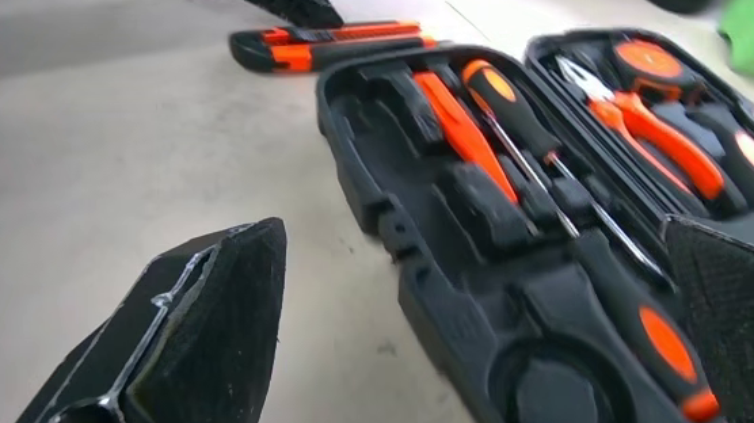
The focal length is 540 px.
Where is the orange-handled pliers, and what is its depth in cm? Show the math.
Position in the image: (621, 110)
Endpoints: (557, 56), (719, 194)
Size in the image = √((719 − 557)² + (194 − 56)²) = 213 px
True size ≈ 13.2 cm
Distance = focal length × true size / size in the image = 540 × 13.2 / 213 = 33.5 cm
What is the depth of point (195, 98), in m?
0.30
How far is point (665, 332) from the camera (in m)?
0.23
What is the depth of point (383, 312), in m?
0.24
